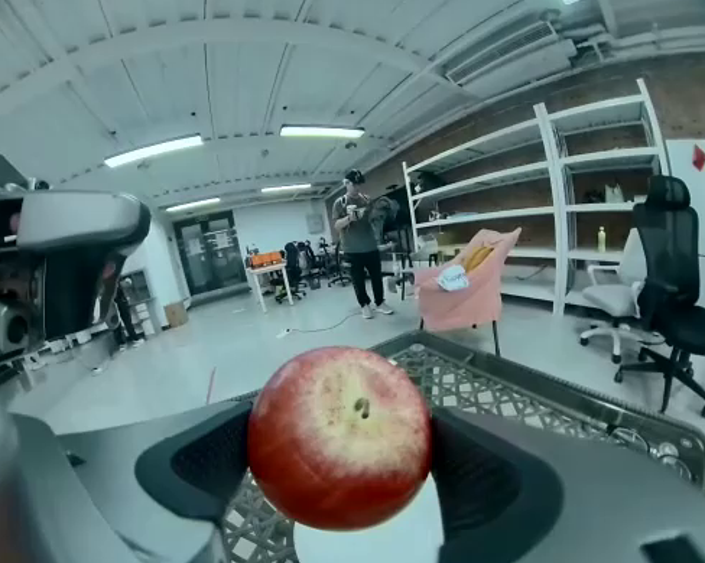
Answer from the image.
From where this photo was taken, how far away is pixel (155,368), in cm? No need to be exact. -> 179 centimetres, roughly.
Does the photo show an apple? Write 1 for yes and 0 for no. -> 1
